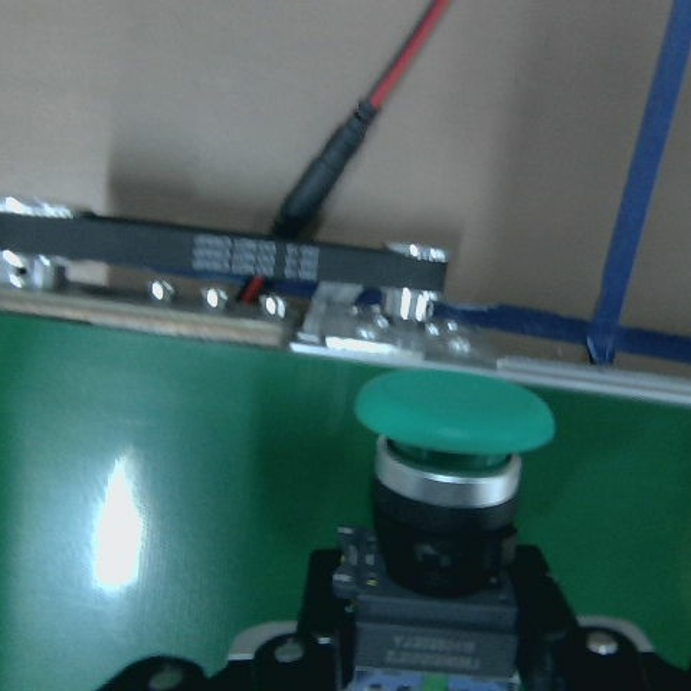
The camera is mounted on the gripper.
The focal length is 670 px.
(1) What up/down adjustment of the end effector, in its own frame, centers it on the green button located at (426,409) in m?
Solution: up by 0.047 m
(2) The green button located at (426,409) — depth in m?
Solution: 0.138 m
